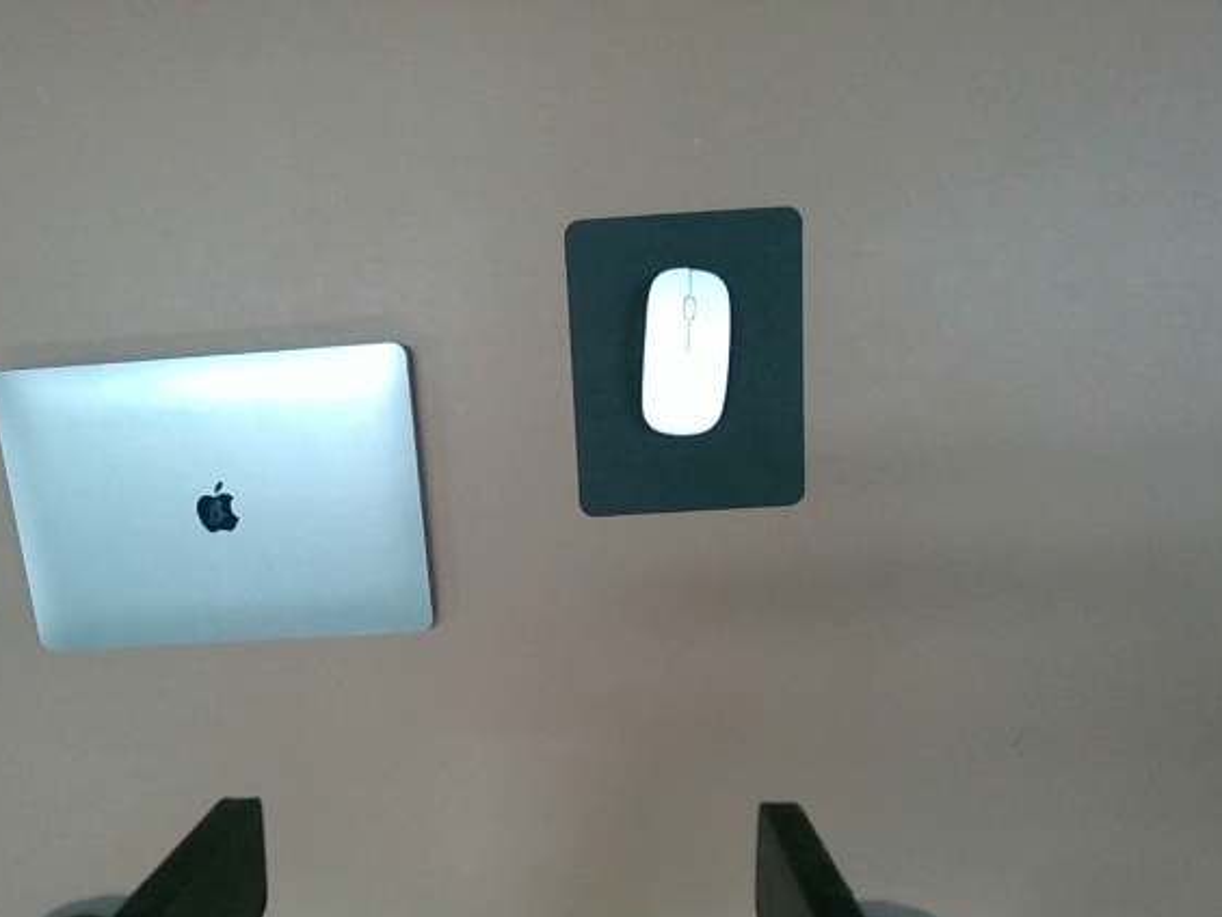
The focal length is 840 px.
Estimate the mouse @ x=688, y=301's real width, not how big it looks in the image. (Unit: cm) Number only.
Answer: 5.6
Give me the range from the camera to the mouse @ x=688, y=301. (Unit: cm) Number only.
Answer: 56.6
